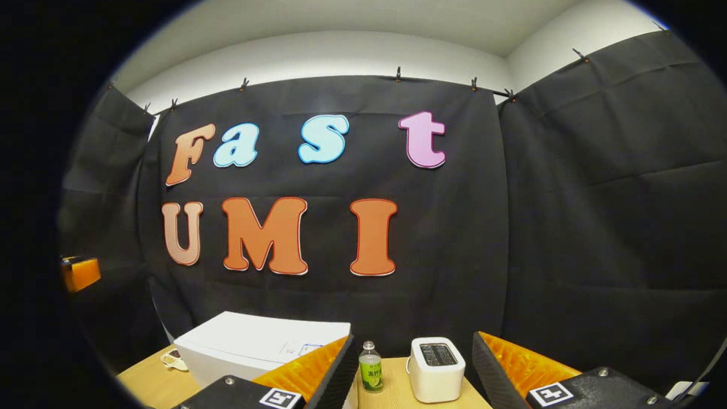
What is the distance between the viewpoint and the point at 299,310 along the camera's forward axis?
82.3 centimetres

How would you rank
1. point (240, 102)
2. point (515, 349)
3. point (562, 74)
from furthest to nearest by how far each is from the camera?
point (240, 102) > point (562, 74) > point (515, 349)

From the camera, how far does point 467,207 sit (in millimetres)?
904

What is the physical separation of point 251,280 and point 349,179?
23.32 inches

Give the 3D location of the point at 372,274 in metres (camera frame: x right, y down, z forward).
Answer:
(0.028, 0.297, 0.861)

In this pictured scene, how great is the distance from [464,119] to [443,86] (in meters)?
0.230

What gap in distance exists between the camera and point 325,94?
3.184 feet

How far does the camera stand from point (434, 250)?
882 millimetres

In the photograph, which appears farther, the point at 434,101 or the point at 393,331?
the point at 434,101

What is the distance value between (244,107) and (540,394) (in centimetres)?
128.5

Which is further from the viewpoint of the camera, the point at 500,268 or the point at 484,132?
the point at 484,132

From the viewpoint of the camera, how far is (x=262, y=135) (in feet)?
3.060

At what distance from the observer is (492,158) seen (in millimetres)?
937

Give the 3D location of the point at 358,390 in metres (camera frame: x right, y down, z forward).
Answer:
(-0.051, 0.624, 0.516)

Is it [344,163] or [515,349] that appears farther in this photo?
[344,163]

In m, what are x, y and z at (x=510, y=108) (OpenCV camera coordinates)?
(0.720, -0.600, 0.986)

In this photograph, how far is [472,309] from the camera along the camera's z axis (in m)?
0.828

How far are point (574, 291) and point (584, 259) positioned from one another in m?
0.138

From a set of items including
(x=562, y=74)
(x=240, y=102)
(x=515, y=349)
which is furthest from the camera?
(x=240, y=102)

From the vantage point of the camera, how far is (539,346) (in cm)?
59.0

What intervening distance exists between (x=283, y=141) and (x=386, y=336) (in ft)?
3.230

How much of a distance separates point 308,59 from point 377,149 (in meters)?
0.729

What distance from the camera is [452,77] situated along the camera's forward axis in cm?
115.3
